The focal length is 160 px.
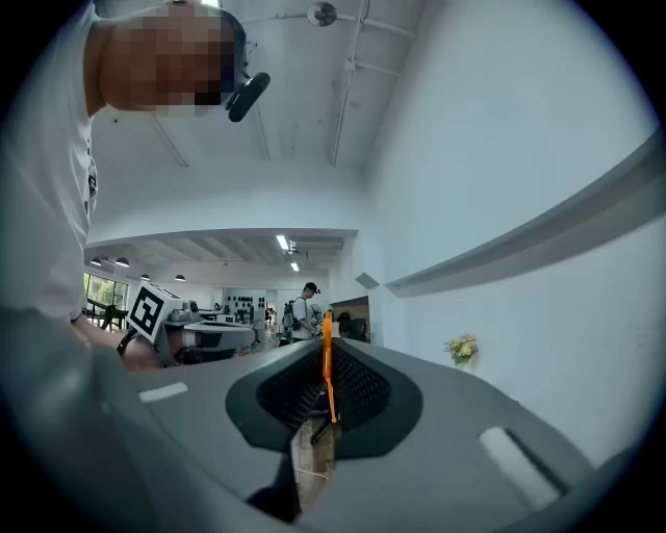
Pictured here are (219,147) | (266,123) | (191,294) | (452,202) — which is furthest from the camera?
(191,294)

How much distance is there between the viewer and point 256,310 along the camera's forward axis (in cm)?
524.1

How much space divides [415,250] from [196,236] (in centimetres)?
266.2

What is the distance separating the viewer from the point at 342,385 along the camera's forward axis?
0.086 meters

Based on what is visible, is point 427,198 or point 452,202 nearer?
point 452,202

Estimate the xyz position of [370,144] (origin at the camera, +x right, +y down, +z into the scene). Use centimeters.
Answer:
(46.7, -149.4, 165.4)

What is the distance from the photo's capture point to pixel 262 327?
5.164 metres

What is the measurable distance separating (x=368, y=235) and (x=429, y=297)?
912 millimetres

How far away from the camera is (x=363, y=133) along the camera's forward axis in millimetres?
1519

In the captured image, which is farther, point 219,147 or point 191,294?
point 191,294

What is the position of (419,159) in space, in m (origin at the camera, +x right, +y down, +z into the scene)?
(0.587, -0.711, 0.877)

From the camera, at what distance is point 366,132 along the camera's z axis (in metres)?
1.505

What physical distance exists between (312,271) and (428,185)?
204.47 inches

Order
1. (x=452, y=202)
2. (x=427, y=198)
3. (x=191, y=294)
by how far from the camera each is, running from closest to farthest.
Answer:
(x=452, y=202) → (x=427, y=198) → (x=191, y=294)

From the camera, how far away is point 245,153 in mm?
1862

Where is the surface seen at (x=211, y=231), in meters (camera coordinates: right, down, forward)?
(-1.548, -0.418, 1.699)

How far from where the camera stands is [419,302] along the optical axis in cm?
118.8

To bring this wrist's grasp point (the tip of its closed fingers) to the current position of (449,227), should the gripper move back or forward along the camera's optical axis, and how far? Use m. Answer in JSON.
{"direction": "forward", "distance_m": 0.600}

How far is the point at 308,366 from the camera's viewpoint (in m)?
0.089

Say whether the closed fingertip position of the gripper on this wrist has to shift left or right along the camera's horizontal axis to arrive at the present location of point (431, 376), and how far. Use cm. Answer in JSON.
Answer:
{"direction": "right", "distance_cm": 4.9}

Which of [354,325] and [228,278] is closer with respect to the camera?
[354,325]

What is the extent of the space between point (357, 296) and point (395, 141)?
2262mm

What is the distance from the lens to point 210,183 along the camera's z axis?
178.4cm

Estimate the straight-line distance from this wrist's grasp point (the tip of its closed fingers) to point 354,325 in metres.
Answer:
1.595

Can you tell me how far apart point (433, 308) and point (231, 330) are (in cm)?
123.4

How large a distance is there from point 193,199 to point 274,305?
173.52 inches

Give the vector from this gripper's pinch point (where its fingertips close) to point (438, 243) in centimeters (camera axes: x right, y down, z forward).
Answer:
(60.3, -17.4, 68.7)
